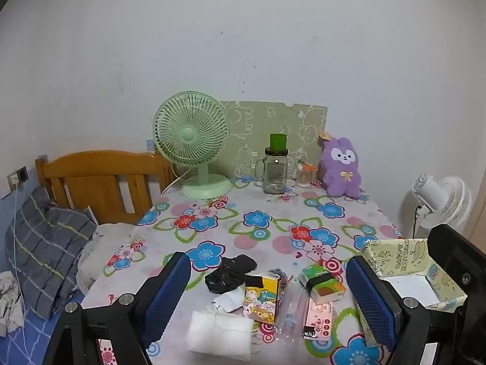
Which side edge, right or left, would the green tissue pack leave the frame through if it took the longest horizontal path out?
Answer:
left
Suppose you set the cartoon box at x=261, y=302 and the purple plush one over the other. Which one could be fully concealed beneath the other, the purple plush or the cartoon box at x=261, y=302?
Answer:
the cartoon box
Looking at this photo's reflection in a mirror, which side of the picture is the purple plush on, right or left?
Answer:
left
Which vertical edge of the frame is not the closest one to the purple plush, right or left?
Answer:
left
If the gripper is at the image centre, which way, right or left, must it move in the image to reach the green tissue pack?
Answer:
right
